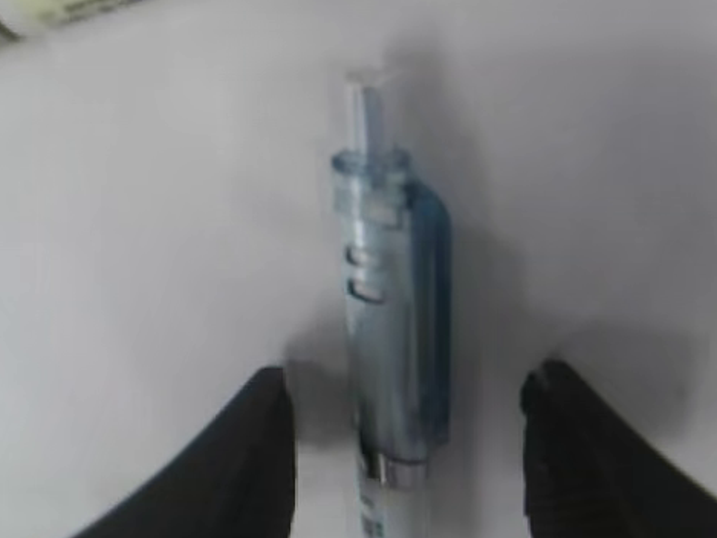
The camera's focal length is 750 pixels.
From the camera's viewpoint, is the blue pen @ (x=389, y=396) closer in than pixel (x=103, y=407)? yes
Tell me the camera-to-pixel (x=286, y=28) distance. 0.099 metres
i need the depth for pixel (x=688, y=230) 0.103 metres
